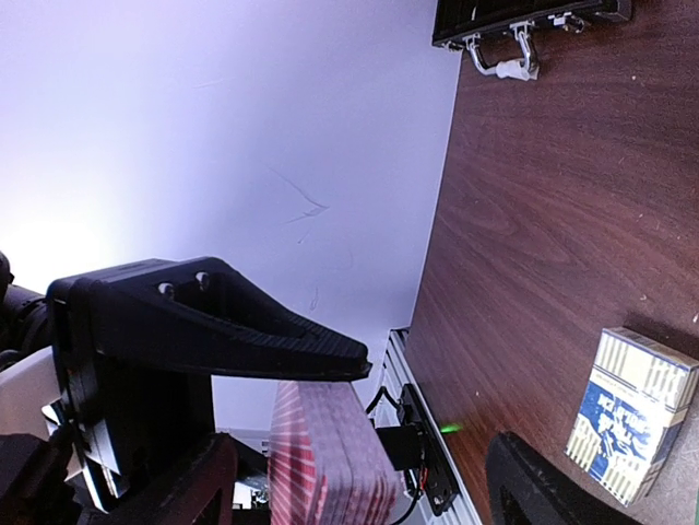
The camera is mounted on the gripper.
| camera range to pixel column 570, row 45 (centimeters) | 22.6 |
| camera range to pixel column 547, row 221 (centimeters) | 27.0 |
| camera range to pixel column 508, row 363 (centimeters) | 31.0 |
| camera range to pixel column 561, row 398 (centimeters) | 23.6 |
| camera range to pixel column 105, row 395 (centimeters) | 9.2 |
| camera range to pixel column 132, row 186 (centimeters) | 46.2 |
